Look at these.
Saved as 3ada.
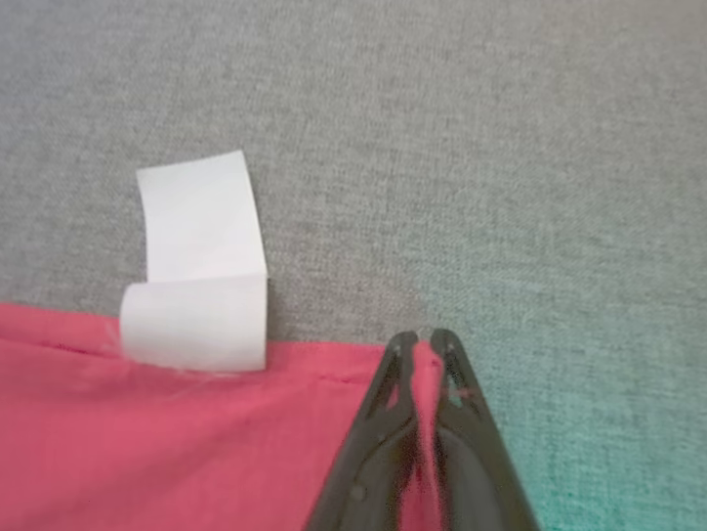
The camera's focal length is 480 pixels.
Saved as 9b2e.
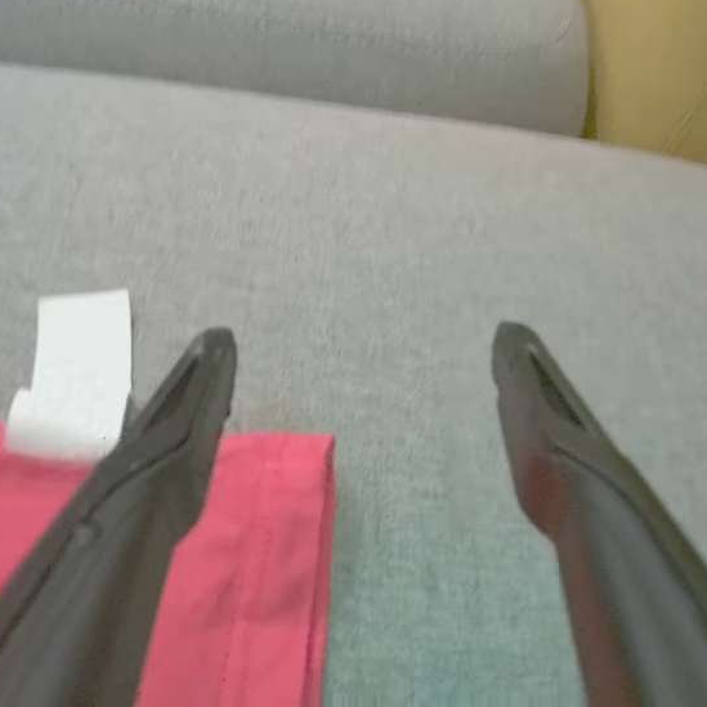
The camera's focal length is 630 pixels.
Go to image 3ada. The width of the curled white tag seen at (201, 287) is 27 mm.
